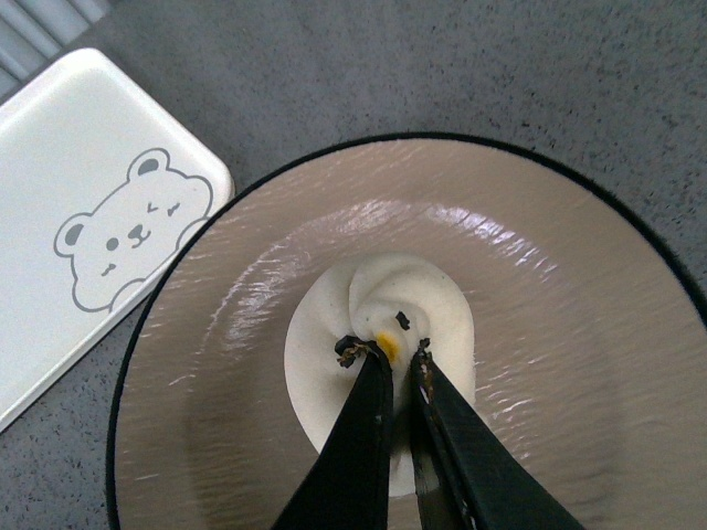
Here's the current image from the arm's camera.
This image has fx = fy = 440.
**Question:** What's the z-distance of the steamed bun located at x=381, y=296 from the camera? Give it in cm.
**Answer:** About 10.0cm.

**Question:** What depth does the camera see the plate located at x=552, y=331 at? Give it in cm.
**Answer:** About 16.5cm.

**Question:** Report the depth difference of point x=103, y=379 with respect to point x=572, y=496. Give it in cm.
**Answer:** About 11.4cm.

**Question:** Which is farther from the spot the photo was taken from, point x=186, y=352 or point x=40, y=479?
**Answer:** Point x=40, y=479.

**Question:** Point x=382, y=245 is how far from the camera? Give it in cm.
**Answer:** About 20.3cm.

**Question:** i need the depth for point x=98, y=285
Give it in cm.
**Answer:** About 28.6cm.

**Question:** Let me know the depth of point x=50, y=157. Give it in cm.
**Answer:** About 36.6cm.

